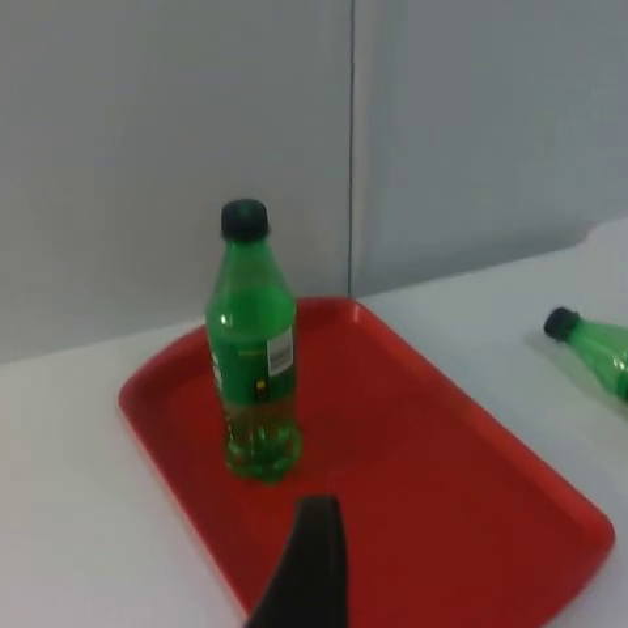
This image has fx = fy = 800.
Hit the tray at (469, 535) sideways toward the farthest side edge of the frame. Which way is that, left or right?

Left

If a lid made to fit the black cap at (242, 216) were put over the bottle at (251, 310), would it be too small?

Yes

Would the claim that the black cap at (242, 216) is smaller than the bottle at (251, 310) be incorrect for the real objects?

No

